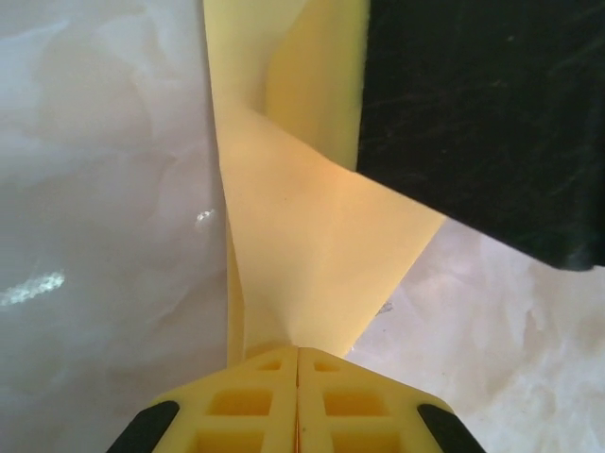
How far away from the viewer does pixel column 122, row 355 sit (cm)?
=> About 8.4 centimetres from the camera.
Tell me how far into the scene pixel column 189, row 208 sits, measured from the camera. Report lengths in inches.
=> I'd say 3.5 inches.
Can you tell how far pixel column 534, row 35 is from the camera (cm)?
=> Estimated at 4.6 centimetres.
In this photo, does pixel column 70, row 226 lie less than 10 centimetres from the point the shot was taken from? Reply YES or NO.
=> YES.
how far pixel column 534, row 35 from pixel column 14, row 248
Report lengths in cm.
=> That's roughly 9.7 centimetres.
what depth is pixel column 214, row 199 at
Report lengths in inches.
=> 3.6 inches or so.
